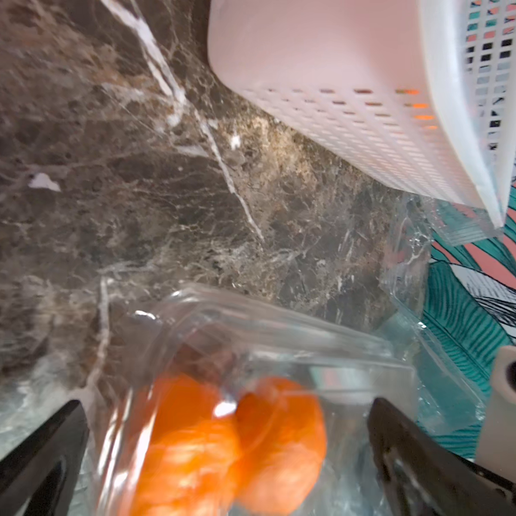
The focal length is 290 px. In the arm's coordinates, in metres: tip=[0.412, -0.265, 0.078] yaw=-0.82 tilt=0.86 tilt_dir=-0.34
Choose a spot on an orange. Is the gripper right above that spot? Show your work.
Orange: pixel (190, 474)
Spot straight below the gripper: (136, 355)
Gap right in the image: about 0.000 m
Gap up in the image: about -0.031 m
Image right, in the arm's axes = (cos(yaw), sin(yaw)) = (cos(-0.82), sin(-0.82)) = (0.682, -0.731)
Image up, in the arm's axes = (-sin(yaw), cos(yaw)) = (0.731, 0.682)
Move = gap right * image right + gap up * image up = 0.000 * (0.682, -0.731) + (-0.031) * (0.731, 0.682) = (-0.023, -0.021) m
Target = tip + move = (0.412, -0.265) + (-0.023, -0.021) = (0.389, -0.286) m
Length of the move = sqrt((-0.023)^2 + (-0.021)^2) = 0.031 m
Lined up (within 0.02 m)? 0.031 >= 0.02, so no
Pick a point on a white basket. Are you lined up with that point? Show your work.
White basket: pixel (396, 81)
Spot straight below the gripper: (136, 355)
Gap right in the image: about 0.037 m
Gap up in the image: about 0.097 m
Image right, in the arm's axes = (cos(yaw), sin(yaw)) = (cos(-0.82), sin(-0.82)) = (0.682, -0.731)
Image up, in the arm's axes = (-sin(yaw), cos(yaw)) = (0.731, 0.682)
Move = gap right * image right + gap up * image up = 0.037 * (0.682, -0.731) + 0.097 * (0.731, 0.682) = (0.096, 0.039) m
Target = tip + move = (0.412, -0.265) + (0.096, 0.039) = (0.508, -0.226) m
Length of the move = sqrt(0.096^2 + 0.039^2) = 0.104 m
Lined up (within 0.02 m)? 0.104 >= 0.02, so no
